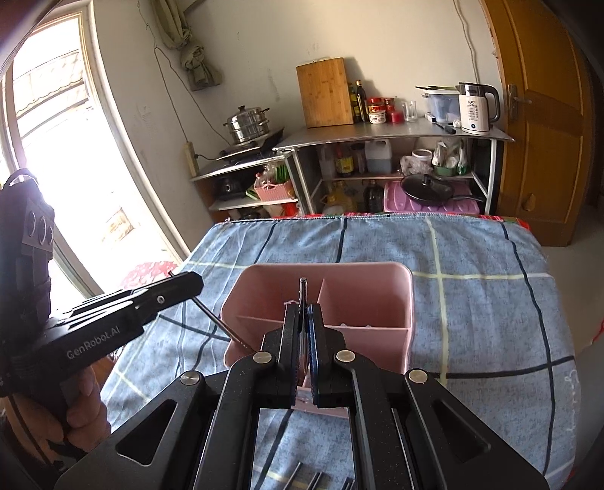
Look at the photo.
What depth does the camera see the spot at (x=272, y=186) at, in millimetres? 1245 millimetres from the camera.
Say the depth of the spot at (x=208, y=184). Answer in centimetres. 148.7 centimetres or so.
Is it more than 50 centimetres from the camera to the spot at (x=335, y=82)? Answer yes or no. Yes
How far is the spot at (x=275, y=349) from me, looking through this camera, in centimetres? About 8.6 centimetres from the camera.
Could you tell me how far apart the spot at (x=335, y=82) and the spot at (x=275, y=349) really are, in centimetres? Close to 146.7 centimetres.
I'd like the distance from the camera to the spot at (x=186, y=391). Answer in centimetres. 5.5 centimetres, roughly.
